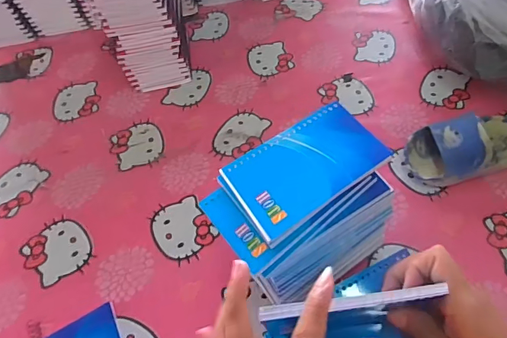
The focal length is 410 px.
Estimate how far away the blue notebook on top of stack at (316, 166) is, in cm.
36.3
